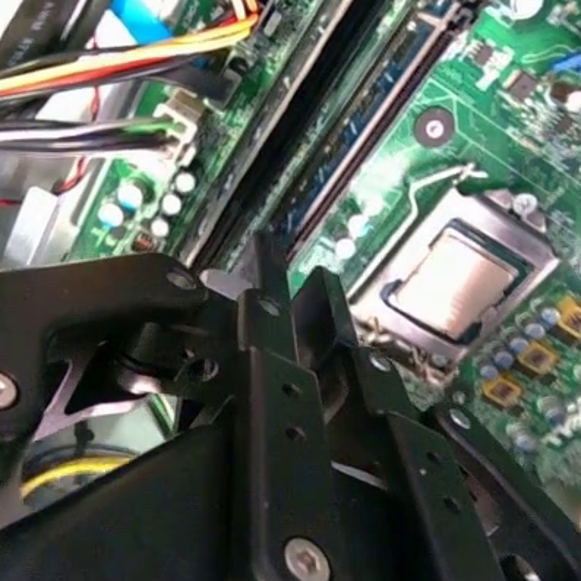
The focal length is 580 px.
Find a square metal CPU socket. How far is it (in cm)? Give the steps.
Location: (436, 290)
Edge pixels: (392, 335), (512, 215)
Size in pixels = √((512 - 392)² + (335 - 215)²) = 170 px
True size ≈ 5.6 cm
Depth = focal length · true size / size in pixels = 580 · 5.6 / 170 = 19.1 cm
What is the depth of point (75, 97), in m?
0.180
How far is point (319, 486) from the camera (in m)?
0.078
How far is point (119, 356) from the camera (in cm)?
10.9
